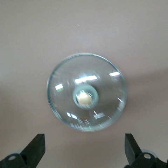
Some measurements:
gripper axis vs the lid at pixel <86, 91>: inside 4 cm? Yep
